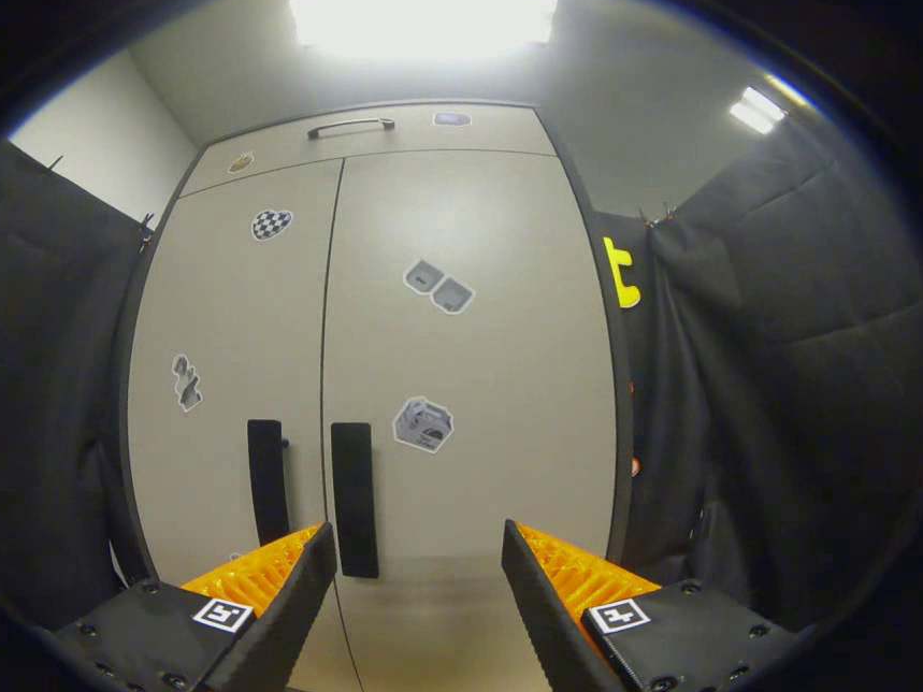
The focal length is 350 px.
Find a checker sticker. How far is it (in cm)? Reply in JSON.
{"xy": [274, 220], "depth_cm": 30.6}
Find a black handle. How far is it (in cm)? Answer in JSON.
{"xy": [350, 435], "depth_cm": 24.2}
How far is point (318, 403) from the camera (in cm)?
27.8
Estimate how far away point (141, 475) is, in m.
0.28
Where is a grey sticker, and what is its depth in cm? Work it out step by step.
Location: (422, 427)
Opposite edges: (398, 412), (447, 438)
Size in pixels = √((447 − 398)² + (438 − 412)²) = 55 px
Physical size ≈ 4.5 cm
Distance from the camera = focal length × physical size ÷ size in pixels = 350 × 4.5 ÷ 55 = 28.6 cm
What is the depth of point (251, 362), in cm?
28.6
